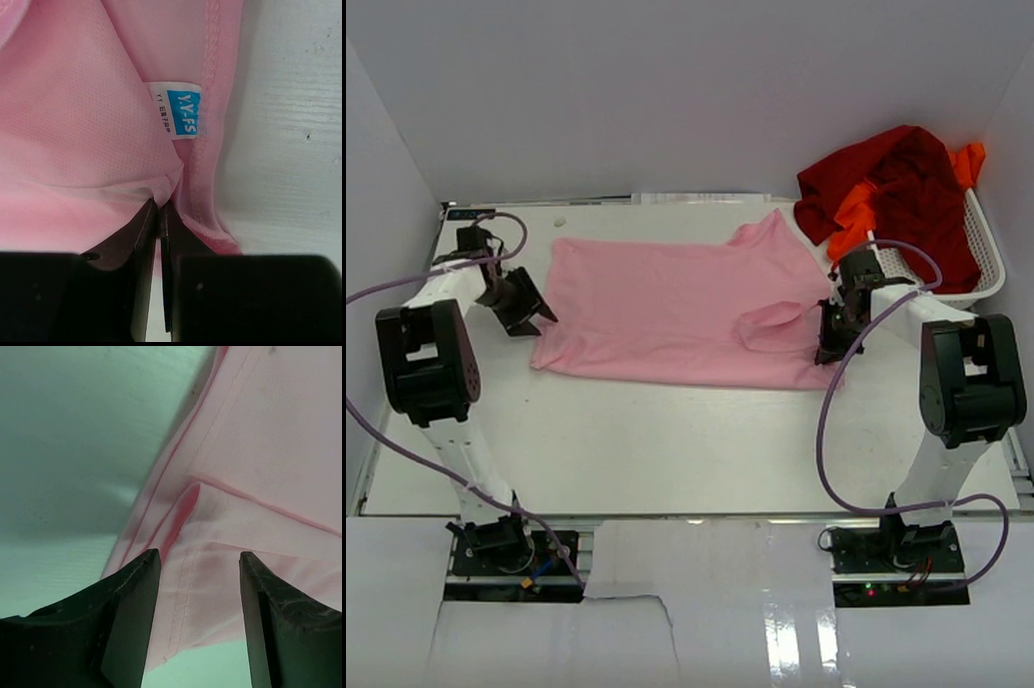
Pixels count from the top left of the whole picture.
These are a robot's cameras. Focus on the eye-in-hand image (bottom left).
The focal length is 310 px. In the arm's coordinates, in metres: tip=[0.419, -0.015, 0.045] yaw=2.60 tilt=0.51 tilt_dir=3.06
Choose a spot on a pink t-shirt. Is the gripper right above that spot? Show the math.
Pink t-shirt: pixel (317, 450)
Going straight down, the gripper lands at: (181, 531)
Offset right in the picture ≈ 0.084 m
Offset up in the picture ≈ 0.031 m
Picture right, in the arm's axes = (cos(yaw), sin(yaw)) = (cos(2.60), sin(2.60)) = (-0.857, 0.516)
Picture up, in the arm's axes = (-sin(yaw), cos(yaw)) = (-0.516, -0.857)
Move = offset right × picture right + offset up × picture up = 0.084 × (-0.857, 0.516) + 0.031 × (-0.516, -0.857) = (-0.088, 0.017) m
New position = tip + move = (0.419, -0.015) + (-0.088, 0.017) = (0.331, 0.002) m
Length of the move = √((-0.088)² + 0.017²) = 0.090 m
Lined up (within 0.02 m)? 0.090 ≥ 0.02, so no
